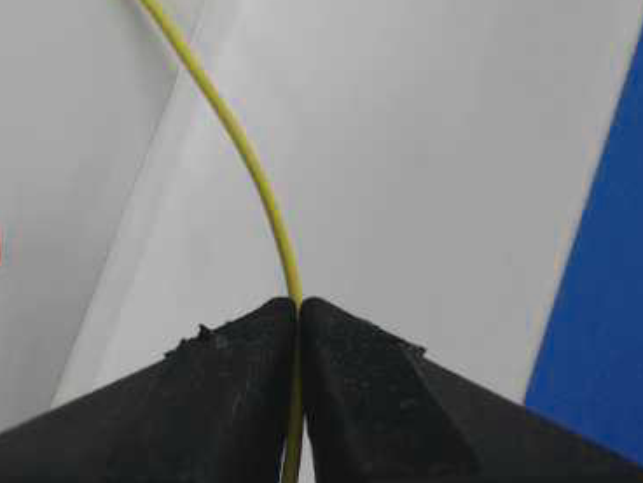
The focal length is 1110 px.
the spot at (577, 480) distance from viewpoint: 7.6 cm.
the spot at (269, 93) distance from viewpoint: 21.6 cm.
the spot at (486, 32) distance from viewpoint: 22.8 cm.
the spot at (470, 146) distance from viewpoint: 22.6 cm.
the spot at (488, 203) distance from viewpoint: 22.6 cm.
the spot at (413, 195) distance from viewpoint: 22.2 cm.
